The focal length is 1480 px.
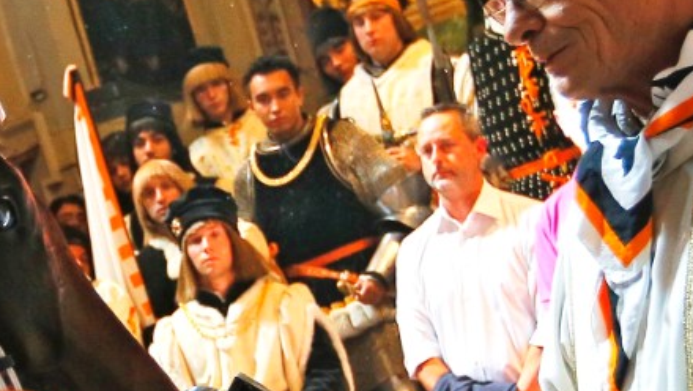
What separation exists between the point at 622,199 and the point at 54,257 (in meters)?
0.86

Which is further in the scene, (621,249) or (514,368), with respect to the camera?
(514,368)

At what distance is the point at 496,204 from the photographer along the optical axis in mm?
6134

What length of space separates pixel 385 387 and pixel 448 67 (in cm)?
183

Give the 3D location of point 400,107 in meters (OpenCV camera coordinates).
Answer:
(0.29, -0.47, 8.04)

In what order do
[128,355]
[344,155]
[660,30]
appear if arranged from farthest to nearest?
[344,155] > [660,30] > [128,355]

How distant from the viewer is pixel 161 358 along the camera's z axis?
7.02 metres

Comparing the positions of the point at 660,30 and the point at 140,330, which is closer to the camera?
the point at 660,30

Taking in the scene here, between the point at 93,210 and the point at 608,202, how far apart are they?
667 centimetres

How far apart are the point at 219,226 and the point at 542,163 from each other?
5.21 feet

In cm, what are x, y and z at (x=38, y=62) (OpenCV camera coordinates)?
(-203, -88, 973)

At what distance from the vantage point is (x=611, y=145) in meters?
2.30

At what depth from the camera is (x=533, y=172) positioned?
718cm

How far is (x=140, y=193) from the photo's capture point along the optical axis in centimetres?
849

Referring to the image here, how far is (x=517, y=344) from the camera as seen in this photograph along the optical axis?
5793 millimetres

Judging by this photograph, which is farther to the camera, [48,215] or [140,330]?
[140,330]

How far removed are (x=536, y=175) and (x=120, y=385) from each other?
5.47 metres

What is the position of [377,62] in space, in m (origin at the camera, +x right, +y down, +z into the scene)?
(0.17, -0.74, 8.36)

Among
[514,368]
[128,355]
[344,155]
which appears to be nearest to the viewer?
[128,355]

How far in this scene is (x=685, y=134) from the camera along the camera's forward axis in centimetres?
217

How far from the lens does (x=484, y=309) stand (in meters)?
5.93

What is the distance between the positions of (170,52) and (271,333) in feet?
10.7

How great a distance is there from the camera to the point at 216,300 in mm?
6838
